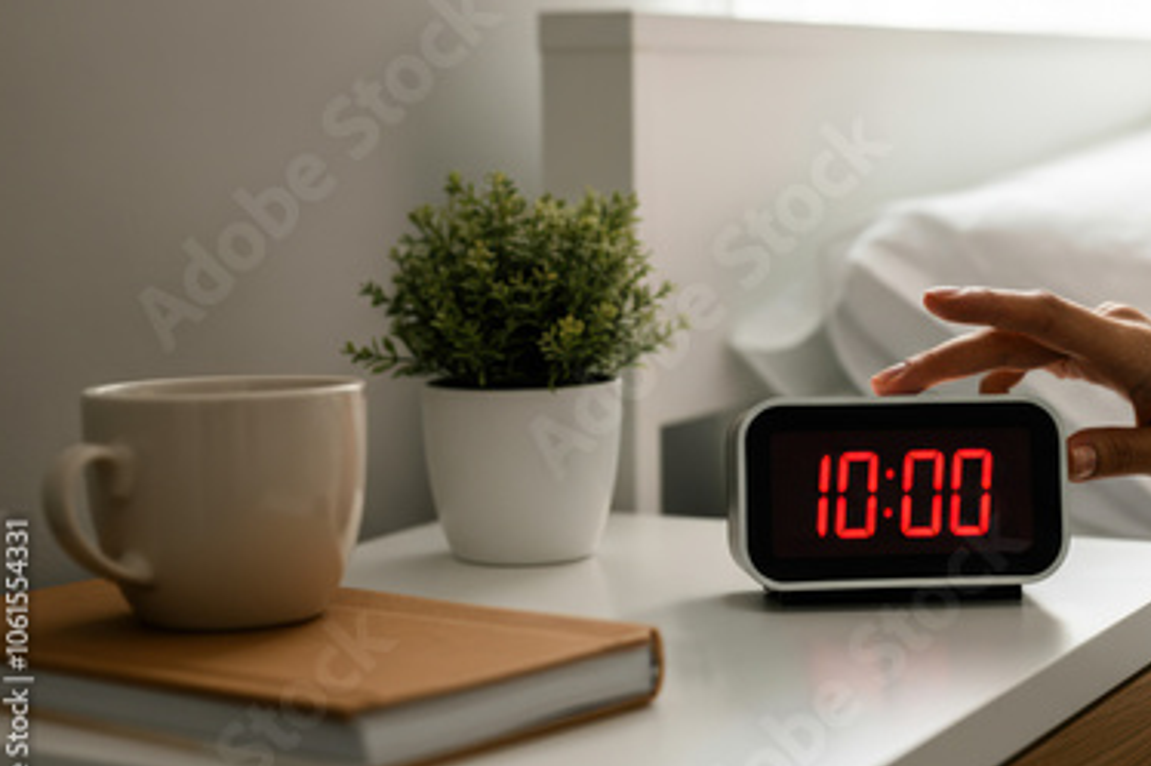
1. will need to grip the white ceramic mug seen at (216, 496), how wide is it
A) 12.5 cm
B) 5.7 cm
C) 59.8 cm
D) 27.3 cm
A
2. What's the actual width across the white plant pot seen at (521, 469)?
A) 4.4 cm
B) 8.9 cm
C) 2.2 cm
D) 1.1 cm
B
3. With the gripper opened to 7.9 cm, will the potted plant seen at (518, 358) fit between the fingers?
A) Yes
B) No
B
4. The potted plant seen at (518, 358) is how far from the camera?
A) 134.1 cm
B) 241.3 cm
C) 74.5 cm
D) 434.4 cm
A
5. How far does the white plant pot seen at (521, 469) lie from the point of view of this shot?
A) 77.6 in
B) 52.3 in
B
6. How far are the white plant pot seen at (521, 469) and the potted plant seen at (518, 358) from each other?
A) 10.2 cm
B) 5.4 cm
B
